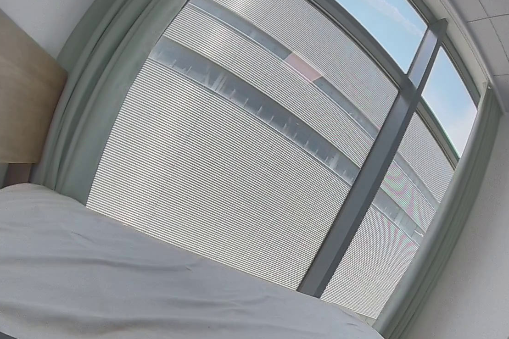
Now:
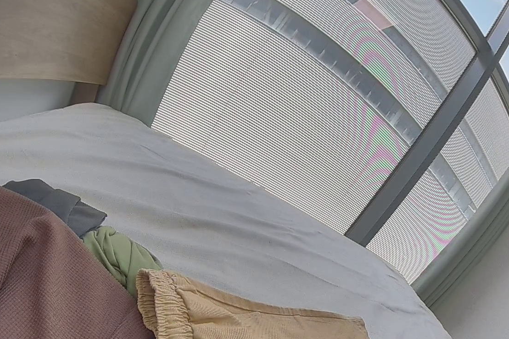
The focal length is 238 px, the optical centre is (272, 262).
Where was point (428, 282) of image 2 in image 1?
[393, 314]
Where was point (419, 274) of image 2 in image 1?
[382, 308]
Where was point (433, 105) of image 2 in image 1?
[367, 144]
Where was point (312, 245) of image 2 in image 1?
[262, 312]
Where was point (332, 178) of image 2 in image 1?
[278, 232]
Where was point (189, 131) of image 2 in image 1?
[128, 203]
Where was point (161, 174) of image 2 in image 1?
[89, 263]
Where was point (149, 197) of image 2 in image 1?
[72, 298]
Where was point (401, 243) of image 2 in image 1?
[358, 282]
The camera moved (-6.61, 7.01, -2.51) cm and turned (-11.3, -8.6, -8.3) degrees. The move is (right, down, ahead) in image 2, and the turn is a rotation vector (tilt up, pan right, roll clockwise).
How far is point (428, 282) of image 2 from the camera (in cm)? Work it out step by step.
In image 1: (393, 314)
Lens distortion: too large to triangulate
Estimated depth ≈ 165.1 cm
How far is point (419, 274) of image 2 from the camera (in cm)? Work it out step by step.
In image 1: (382, 308)
Lens distortion: too large to triangulate
Estimated depth ≈ 175.3 cm
